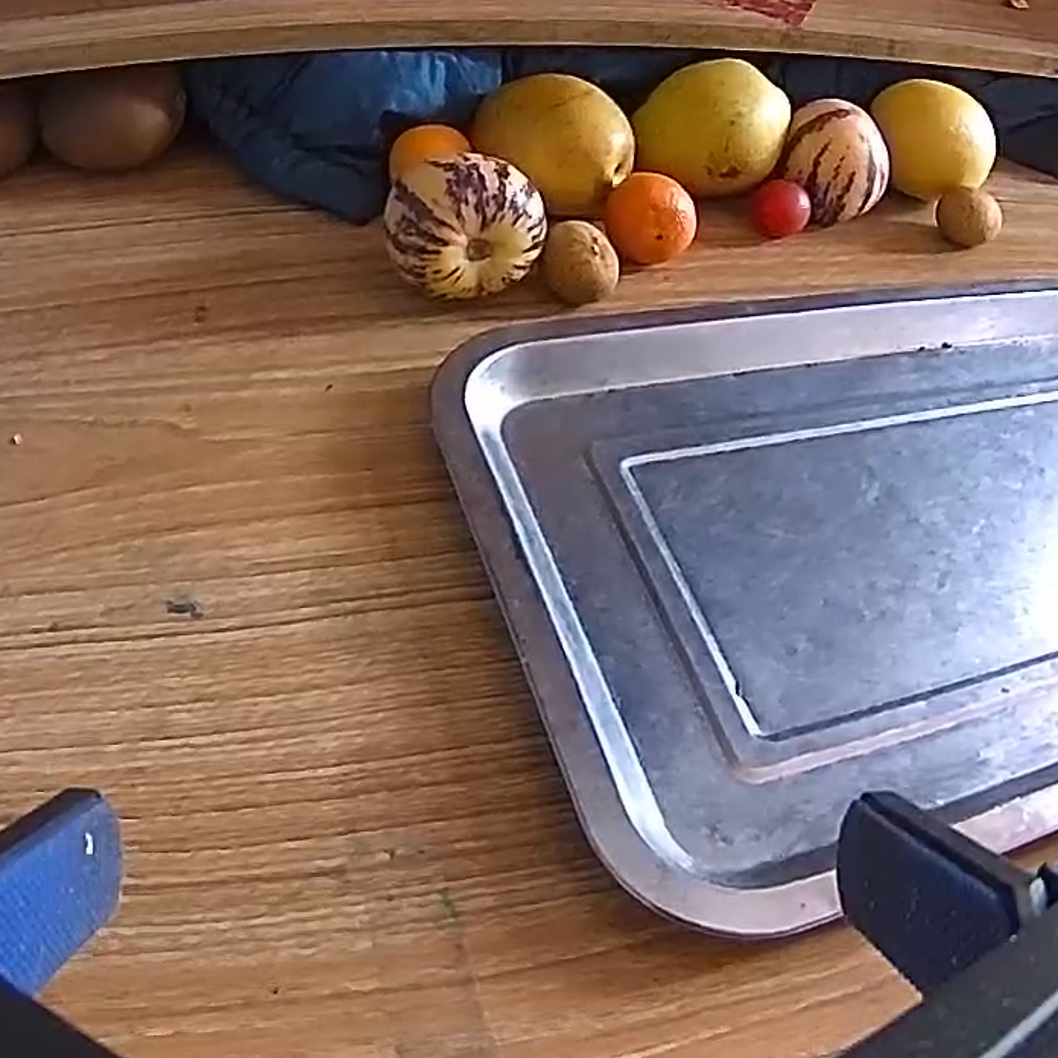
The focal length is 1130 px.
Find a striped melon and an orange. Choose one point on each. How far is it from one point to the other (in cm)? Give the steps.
Striped melon: at (836, 157), depth ≈ 41.1 cm
Orange: at (651, 218), depth ≈ 38.6 cm
Gap across the image ≈ 8.8 cm
Depth gap = 41.1 - 38.6 = 2.5 cm
Straight-line distance = sqrt(gap across the image^2 + depth gap^2) = sqrt(8.8^2 + 2.5^2) = 9.1 cm
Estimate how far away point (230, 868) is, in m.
0.24
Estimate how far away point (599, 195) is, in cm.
39.5
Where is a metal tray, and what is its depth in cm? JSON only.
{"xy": [972, 554], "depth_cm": 31.6}
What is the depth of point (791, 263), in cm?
41.5
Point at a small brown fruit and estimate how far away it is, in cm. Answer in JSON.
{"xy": [964, 212], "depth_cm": 42.4}
